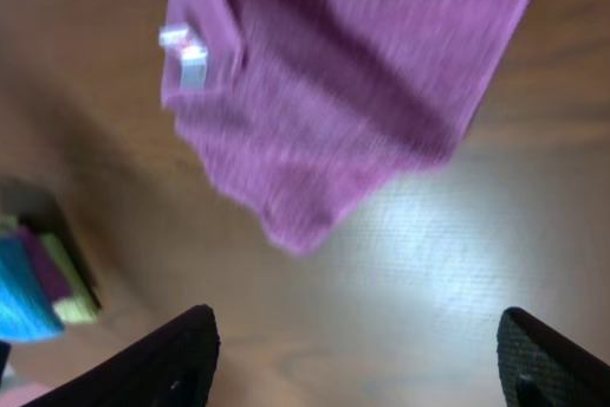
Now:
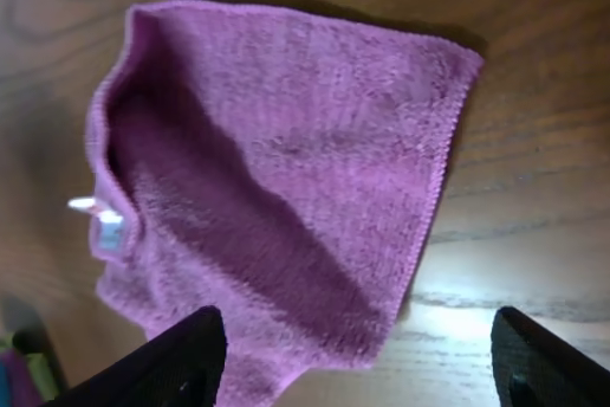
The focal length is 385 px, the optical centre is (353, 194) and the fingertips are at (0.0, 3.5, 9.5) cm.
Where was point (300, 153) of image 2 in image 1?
out of view
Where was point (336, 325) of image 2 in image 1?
[419, 136]
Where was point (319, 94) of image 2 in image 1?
out of view
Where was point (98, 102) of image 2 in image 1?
out of view
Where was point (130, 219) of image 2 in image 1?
[233, 46]
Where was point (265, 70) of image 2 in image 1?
out of view
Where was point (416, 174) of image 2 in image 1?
[502, 5]
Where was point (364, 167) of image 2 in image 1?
out of view
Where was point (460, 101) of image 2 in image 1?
out of view
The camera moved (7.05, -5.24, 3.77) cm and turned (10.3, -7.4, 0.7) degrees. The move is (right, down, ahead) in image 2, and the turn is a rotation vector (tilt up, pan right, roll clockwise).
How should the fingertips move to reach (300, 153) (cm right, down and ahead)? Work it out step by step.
Match in image 1: out of view, so can't triangulate
Estimated depth ≈ 17.3 cm
Right of the camera = (x - centre x) × depth / focal length = (300 - 353) × 17.3 / 385 = -2.4 cm
Down from the camera = (y - centre y) × depth / focal length = (153 - 194) × 17.3 / 385 = -1.8 cm
Offset = (right, down, depth) - fingertips = (-2.4, -1.8, 17.3) - (0.0, 3.5, 9.5) = (-2.4, -5.3, 7.8) cm
If I closed now, would that point be between the fingertips? no
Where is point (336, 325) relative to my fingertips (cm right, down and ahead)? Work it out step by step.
Match in image 1: (419, 136)
Lens distortion: small
Corrected for the turn = (419, 136) rotated by (-10.3, 7.4, -0.7) degrees = (470, 204)
Shift in x = 470 - 336 = 134 px
Pixels from centre = 470 - 353 = 117 px
Depth = (focal length × move right - pixels from centre × move ahead) / shift = (385 × 7.05 - 117 × 3.77) / 134 = (2714.25 - 441.09) / 134 = 2273.16 / 134 = 17.0 cm
Right of the camera = (x - centre x) × depth / focal length = (336 - 353) × 17.0 / 385 = -0.8 cm
Down from the camera = (y - centre y) × depth / focal length = (325 - 194) × 17.0 / 385 = 5.8 cm
Offset = (right, down, depth) - fingertips = (-0.8, 5.8, 17.0) - (0.0, 3.5, 9.5) = (-0.8, 2.3, 7.5) cm
If I closed now, would that point be between the fingertips? no
